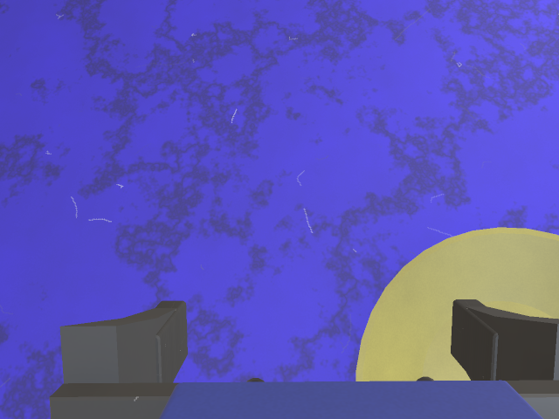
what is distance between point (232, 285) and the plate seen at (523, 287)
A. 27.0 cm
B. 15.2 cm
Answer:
B.
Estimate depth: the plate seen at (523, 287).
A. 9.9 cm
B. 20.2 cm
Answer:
B.
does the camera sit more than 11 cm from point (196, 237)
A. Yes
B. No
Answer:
A.
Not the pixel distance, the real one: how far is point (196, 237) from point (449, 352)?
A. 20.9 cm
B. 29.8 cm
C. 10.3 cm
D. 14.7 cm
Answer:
D.
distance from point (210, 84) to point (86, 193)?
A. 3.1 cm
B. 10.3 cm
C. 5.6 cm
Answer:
B.
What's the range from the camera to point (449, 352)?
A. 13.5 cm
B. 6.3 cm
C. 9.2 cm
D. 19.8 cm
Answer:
D.
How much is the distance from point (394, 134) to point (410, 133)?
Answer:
1.0 cm
